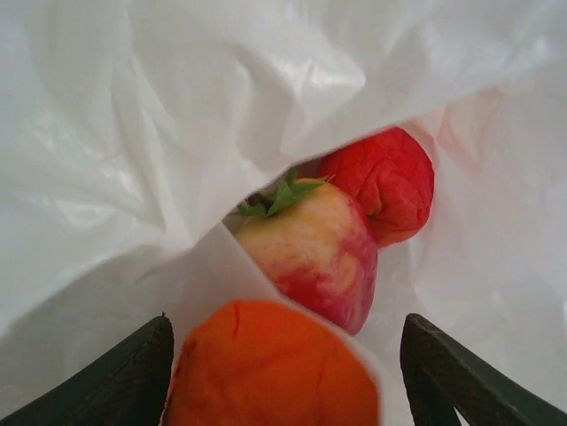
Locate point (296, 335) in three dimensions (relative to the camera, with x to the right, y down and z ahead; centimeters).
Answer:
(0.3, 2.7, 7.8)

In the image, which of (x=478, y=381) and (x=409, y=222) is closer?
(x=478, y=381)

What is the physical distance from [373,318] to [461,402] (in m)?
0.135

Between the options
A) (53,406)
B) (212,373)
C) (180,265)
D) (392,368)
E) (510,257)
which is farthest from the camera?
(510,257)

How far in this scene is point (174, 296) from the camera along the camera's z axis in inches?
5.21

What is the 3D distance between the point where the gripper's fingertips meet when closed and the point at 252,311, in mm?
18

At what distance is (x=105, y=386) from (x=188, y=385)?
21mm

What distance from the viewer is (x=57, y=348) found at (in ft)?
0.359

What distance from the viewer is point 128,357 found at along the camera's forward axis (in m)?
0.070

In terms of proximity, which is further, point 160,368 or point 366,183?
point 366,183

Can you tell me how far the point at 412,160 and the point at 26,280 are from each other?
0.152 meters

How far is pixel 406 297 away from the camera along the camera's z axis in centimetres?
21.9

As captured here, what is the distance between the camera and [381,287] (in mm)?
207

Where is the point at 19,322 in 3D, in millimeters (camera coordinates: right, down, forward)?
(-80, 33, 105)

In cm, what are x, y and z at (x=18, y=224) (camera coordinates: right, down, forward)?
(-8.5, 0.3, 11.0)

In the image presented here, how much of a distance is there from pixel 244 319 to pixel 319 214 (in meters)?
0.054

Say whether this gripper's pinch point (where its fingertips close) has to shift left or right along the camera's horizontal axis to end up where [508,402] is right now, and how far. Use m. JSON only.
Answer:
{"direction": "right", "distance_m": 0.034}

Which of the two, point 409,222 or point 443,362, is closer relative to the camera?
point 443,362

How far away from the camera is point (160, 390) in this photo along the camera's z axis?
0.086 meters

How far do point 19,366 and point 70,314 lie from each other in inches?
0.73

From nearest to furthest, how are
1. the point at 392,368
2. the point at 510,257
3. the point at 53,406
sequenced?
the point at 53,406, the point at 392,368, the point at 510,257

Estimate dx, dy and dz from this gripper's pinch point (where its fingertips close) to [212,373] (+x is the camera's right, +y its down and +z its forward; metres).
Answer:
(-0.017, 0.002, -0.020)

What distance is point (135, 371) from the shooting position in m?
0.073

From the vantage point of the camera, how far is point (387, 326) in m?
0.202

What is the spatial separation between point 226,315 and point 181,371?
0.056 feet

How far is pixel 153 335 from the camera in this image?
0.082 m

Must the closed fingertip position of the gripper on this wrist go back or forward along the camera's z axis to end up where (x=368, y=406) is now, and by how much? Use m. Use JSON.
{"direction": "back", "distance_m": 0.021}
